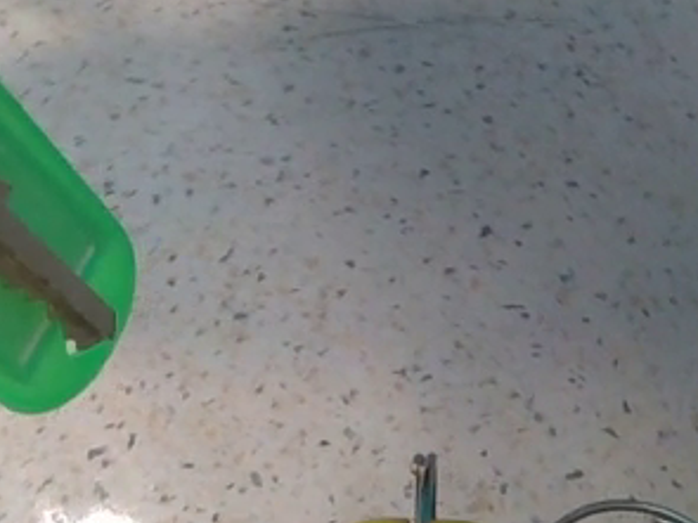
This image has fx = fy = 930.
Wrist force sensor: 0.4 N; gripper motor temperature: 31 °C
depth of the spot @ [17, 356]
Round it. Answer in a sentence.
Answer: Measured from the camera, the spot @ [17, 356] is 8 cm away.
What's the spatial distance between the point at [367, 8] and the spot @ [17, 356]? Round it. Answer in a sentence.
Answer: The point at [367, 8] and the spot @ [17, 356] sit about 25 cm from each other.
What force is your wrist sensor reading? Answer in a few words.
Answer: 0.4 N
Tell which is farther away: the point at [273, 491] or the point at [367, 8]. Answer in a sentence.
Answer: Measured from the camera, the farther of the point at [273, 491] and the point at [367, 8] is the point at [367, 8].
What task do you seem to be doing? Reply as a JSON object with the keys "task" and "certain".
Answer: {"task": "possibly handling items on a speckled surface", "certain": false}
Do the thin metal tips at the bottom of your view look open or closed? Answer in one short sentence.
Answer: They look closed, with the tips close together.
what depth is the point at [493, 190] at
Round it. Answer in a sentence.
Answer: The distance between the lens and the point at [493, 190] is 27 cm.
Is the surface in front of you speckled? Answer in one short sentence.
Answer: Yes, the surface is speckled.
